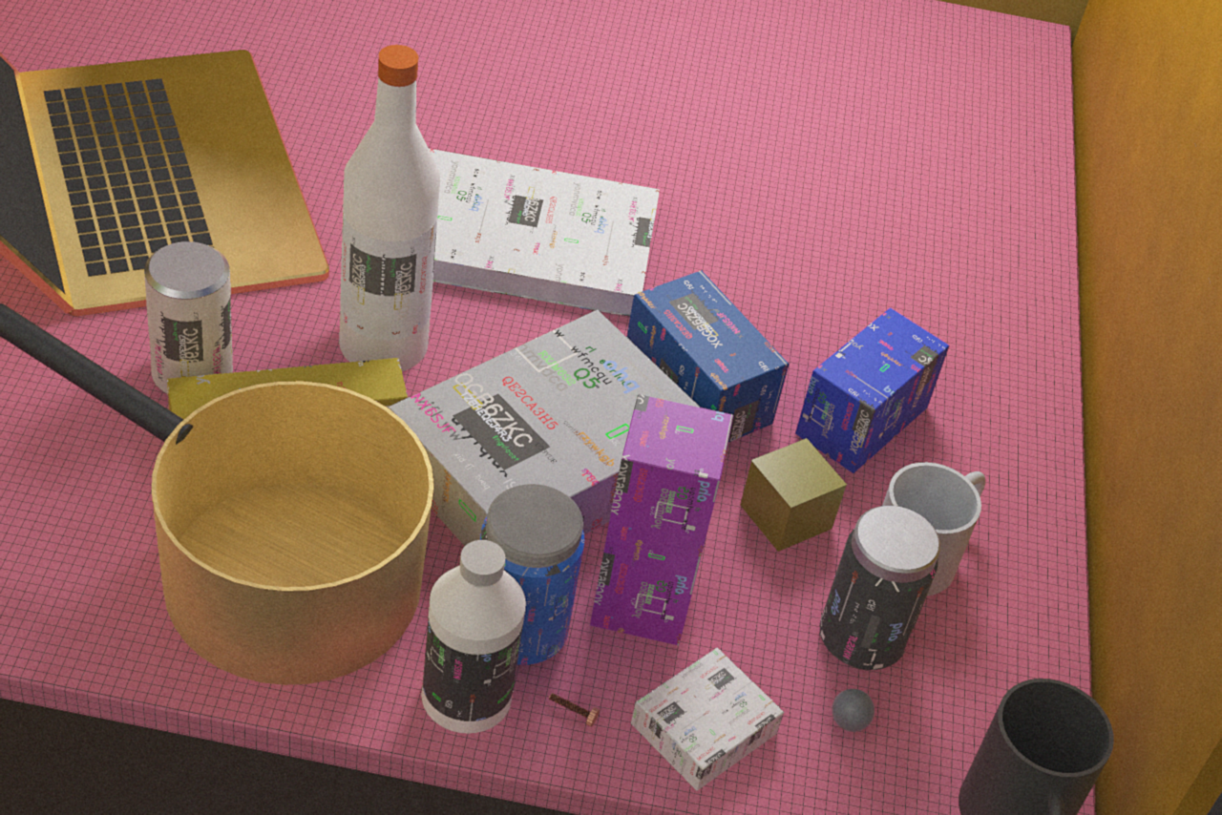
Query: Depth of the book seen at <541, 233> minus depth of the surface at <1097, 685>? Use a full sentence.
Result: The extra depth of the book seen at <541, 233> over the surface at <1097, 685> is 0.23 m.
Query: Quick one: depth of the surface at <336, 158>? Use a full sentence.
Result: Along the camera's viewing axis, the surface at <336, 158> is 1.80 m out.
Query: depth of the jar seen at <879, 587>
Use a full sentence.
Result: The estimated depth of the jar seen at <879, 587> from the camera is 1.38 m.
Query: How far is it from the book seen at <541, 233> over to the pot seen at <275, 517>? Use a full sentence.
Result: The vector from the book seen at <541, 233> to the pot seen at <275, 517> has a length of 0.39 m.
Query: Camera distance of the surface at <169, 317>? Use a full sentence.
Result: The estimated depth of the surface at <169, 317> from the camera is 1.49 m.
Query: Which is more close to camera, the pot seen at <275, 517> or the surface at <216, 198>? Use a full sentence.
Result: Weighing the pot seen at <275, 517> against the surface at <216, 198> for camera distance, the nearer is the pot seen at <275, 517>.
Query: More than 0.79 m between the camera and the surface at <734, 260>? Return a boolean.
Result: True
